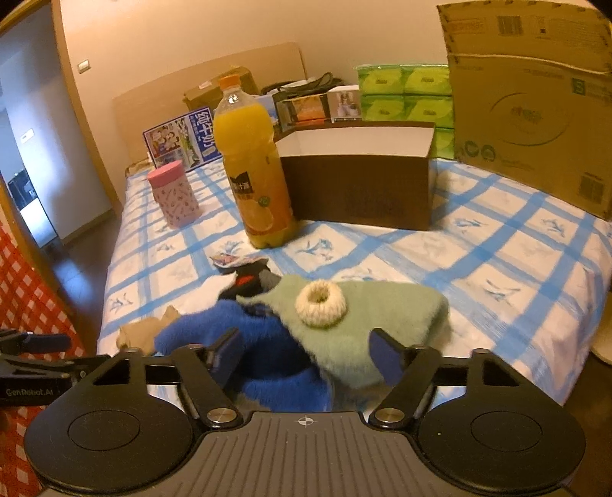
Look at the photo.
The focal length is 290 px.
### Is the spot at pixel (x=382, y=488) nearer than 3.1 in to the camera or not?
yep

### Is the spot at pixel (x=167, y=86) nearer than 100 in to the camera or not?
yep

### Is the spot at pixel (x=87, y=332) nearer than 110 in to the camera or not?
yep

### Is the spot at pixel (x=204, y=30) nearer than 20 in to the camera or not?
nope

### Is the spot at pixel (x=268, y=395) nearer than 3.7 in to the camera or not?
nope

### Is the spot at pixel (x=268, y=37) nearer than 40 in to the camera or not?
nope

